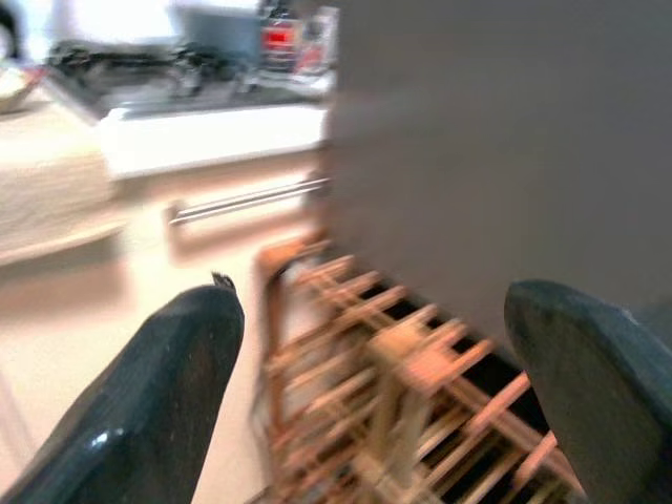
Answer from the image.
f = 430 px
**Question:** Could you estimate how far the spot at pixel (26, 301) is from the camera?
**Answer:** Judging by eye, the spot at pixel (26, 301) is 377 mm from the camera.

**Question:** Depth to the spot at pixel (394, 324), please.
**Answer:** Looking through the camera, the spot at pixel (394, 324) is about 430 mm away.

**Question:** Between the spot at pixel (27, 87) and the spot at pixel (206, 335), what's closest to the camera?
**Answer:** The spot at pixel (27, 87) and the spot at pixel (206, 335) differ in depth, and the closer of them is the spot at pixel (206, 335).

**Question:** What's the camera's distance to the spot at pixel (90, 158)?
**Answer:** In camera coordinates, the spot at pixel (90, 158) has a depth of 337 mm.

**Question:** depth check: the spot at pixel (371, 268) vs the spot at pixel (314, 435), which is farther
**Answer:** From the camera's viewpoint, the farther of the spot at pixel (371, 268) and the spot at pixel (314, 435) is the spot at pixel (314, 435).

